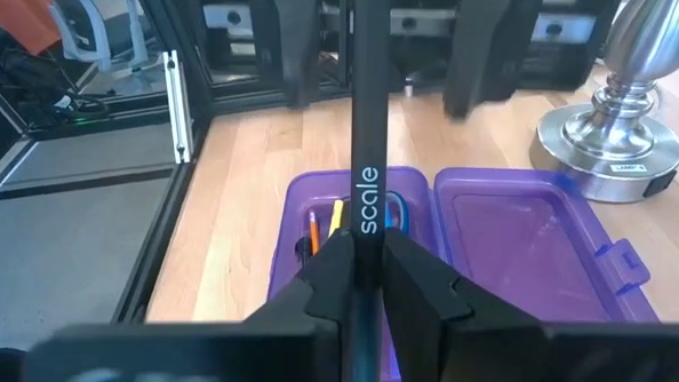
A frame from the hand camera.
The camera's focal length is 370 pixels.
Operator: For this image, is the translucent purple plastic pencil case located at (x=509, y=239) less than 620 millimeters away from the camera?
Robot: yes
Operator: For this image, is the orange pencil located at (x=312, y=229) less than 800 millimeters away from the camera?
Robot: yes
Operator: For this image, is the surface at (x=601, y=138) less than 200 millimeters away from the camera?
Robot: no
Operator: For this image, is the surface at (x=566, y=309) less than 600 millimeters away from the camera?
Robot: yes
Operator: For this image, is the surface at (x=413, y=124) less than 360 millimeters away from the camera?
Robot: no
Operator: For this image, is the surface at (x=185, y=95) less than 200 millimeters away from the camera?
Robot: no
